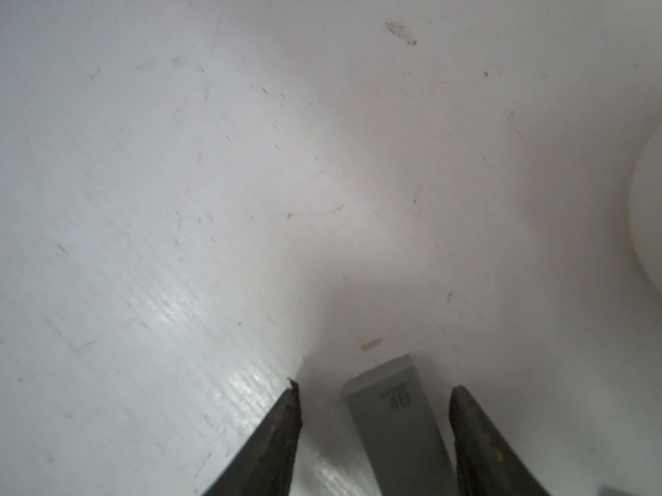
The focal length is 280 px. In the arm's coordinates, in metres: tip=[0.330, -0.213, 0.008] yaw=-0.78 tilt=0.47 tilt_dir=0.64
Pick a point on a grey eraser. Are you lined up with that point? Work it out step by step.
Grey eraser: pixel (396, 412)
Where the gripper would land: (372, 399)
Error right in the image: about 0.006 m
Error up in the image: about 0.002 m
Image right, in the arm's axes = (cos(yaw), sin(yaw)) = (cos(-0.78), sin(-0.78)) = (0.711, -0.703)
Image up, in the arm's axes = (-sin(yaw), cos(yaw)) = (0.703, 0.711)
Move = error right * image right + error up * image up = 0.006 * (0.711, -0.703) + 0.002 * (0.703, 0.711) = (0.006, -0.003) m
Goal = tip + move = (0.330, -0.213) + (0.006, -0.003) = (0.336, -0.216) m
Length of the move = sqrt(0.006^2 + (-0.003)^2) = 0.007 m
Lined up (within 0.02 m)? 0.007 < 0.02, so yes
